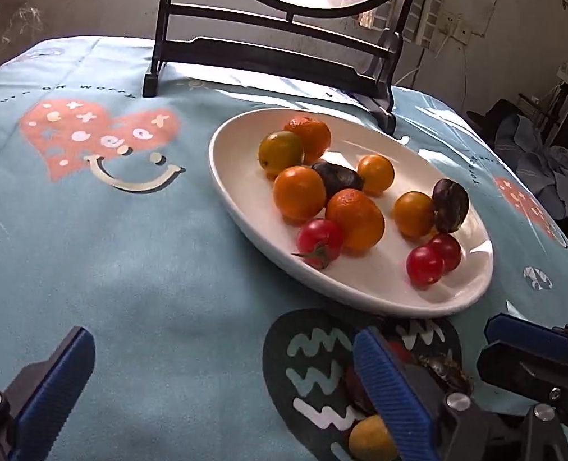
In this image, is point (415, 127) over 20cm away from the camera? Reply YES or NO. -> YES
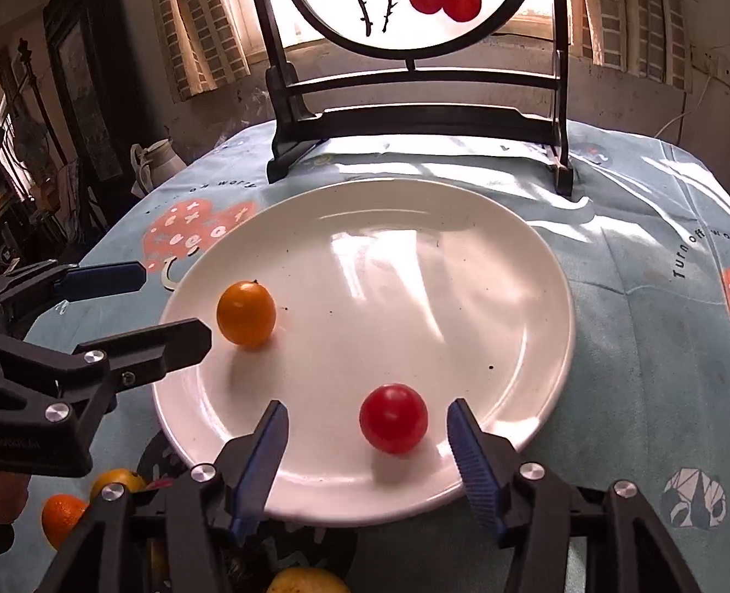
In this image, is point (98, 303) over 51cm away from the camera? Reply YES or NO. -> NO
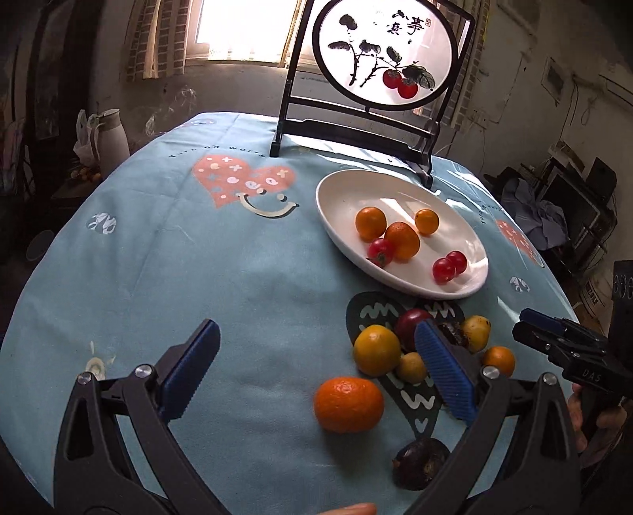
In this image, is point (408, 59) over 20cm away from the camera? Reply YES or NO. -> YES
